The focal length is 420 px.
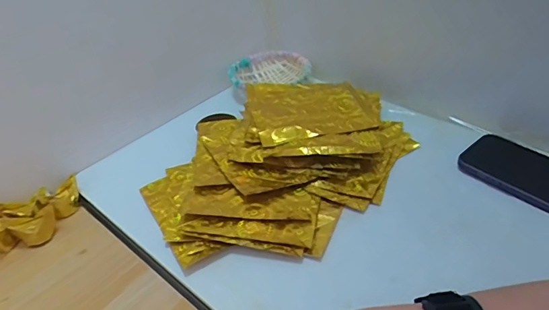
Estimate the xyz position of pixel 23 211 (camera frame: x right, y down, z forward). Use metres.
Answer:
(-0.289, 0.066, 0.485)

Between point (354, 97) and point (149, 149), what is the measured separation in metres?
0.33

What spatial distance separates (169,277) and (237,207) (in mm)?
96

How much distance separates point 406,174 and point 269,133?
16.5cm

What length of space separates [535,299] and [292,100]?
0.37m

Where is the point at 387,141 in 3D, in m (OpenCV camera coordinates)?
(0.142, -0.017, 0.531)

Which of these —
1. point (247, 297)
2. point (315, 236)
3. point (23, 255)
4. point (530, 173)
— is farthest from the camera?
point (530, 173)

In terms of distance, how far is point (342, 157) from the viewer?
1.572ft

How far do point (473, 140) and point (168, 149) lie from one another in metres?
0.43

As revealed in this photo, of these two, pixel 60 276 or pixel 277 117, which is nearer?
pixel 60 276

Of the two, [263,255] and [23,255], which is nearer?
[263,255]

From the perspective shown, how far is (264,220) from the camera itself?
1.409 ft

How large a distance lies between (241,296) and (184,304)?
5.7 cm

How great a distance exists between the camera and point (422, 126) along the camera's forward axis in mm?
559

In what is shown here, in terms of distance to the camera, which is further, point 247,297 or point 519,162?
point 519,162

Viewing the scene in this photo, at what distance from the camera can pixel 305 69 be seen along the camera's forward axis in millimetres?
659

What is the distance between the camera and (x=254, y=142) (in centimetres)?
50.9

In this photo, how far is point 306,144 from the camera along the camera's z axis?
48.8 cm

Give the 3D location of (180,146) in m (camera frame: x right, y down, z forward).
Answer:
(-0.143, -0.013, 0.640)

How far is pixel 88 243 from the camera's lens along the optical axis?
1.514 ft

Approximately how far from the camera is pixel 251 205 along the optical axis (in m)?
0.45

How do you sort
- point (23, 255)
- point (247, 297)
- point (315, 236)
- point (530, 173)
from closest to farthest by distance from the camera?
point (247, 297), point (315, 236), point (23, 255), point (530, 173)

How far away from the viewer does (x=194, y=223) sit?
43.6 centimetres
